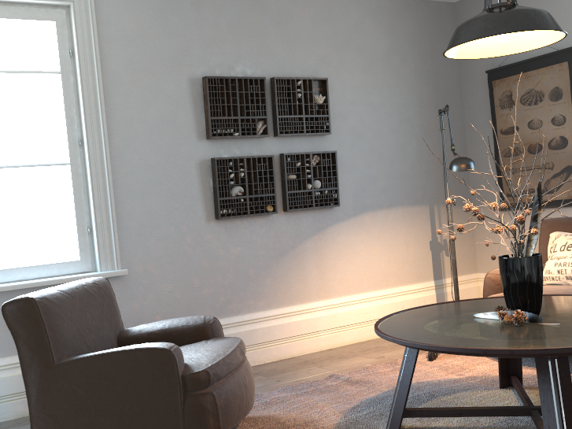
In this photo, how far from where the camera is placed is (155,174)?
14.7 ft

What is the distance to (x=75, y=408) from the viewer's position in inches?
112

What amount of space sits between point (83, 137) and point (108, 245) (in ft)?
2.25

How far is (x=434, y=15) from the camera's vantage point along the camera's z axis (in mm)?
5895

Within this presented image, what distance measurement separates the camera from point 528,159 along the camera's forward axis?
18.0ft

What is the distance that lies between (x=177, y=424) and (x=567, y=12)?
4110mm

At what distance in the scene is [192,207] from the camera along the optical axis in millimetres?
4626

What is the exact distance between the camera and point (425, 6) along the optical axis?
584 cm

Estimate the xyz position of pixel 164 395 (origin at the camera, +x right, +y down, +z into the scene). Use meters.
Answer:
(-0.50, 0.74, 2.80)

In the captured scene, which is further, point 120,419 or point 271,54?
point 271,54

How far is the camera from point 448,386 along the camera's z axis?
3.76 m

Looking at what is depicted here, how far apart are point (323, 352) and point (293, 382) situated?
83 cm

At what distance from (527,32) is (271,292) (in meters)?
2.49

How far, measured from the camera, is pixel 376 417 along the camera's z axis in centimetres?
336

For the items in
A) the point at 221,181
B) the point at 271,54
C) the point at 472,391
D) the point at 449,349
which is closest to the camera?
the point at 449,349

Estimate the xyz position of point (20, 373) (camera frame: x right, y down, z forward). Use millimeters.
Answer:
(-1541, 921, 3947)

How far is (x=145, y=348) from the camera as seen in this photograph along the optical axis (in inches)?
111

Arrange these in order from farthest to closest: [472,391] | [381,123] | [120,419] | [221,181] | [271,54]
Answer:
[381,123] > [271,54] > [221,181] > [472,391] > [120,419]

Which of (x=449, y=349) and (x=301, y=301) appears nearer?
(x=449, y=349)

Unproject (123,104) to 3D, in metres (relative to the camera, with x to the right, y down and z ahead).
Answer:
(-1.03, -0.70, 4.40)

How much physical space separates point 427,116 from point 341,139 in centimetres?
91

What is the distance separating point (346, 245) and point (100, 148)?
6.60 feet

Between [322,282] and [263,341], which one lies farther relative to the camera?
[322,282]
